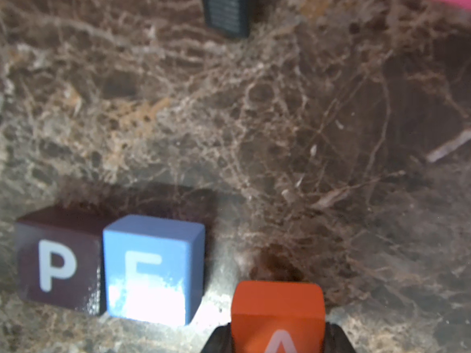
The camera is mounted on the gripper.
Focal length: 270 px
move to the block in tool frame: Right by 0.0 in, up by 0.4 in and back by 0.3 in
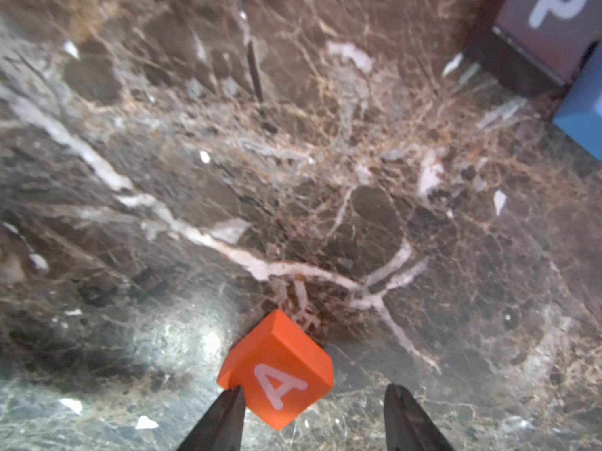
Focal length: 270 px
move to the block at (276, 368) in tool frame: Left by 0.5 in, up by 0.4 in and forward by 0.2 in
